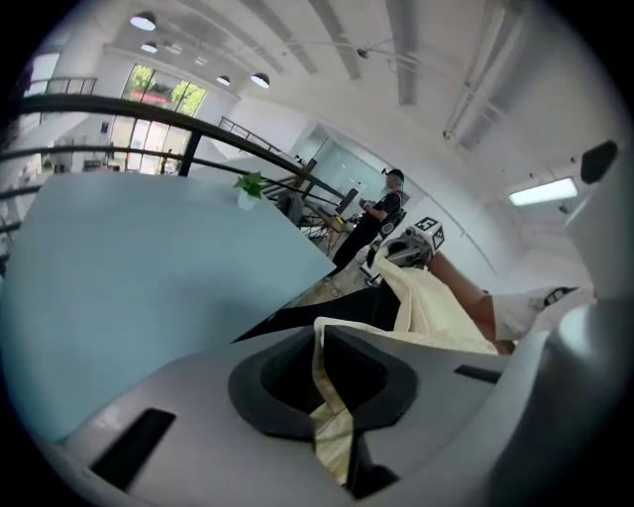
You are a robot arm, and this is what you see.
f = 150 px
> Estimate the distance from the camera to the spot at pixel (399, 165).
Roughly 105.3 in.
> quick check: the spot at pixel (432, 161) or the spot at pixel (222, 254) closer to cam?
The spot at pixel (222, 254).
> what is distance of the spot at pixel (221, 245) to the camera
Roughly 18.9 in.
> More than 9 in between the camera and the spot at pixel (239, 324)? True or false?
True.
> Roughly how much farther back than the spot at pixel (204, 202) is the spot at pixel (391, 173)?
Roughly 40.3 in.
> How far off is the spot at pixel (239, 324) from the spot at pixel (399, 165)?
Roughly 143.4 in.
